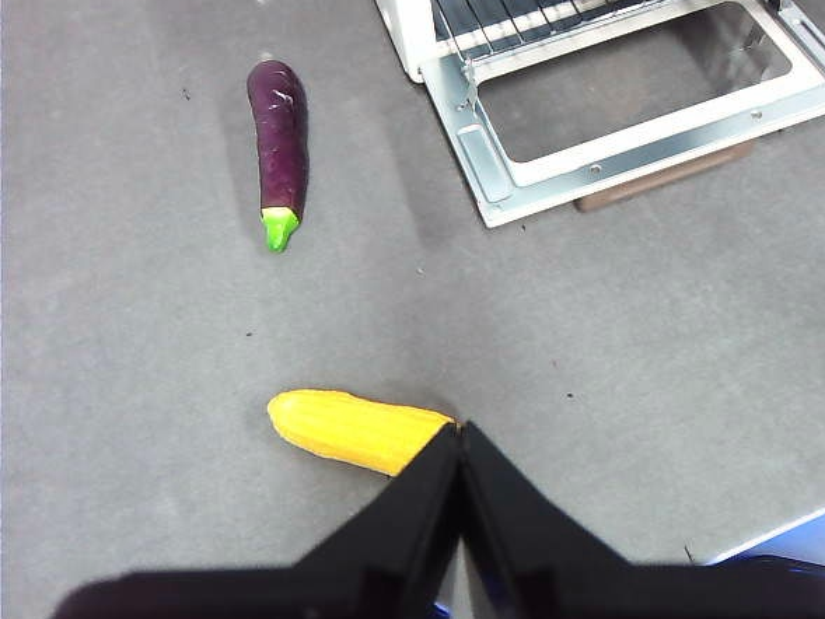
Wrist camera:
1. I'd like the distance from the camera to the yellow corn cob.
A: 81.8 cm
B: 39.2 cm
B
2. Looking at the image, is the yellow corn cob situated on the gripper's left or right?
A: left
B: right
A
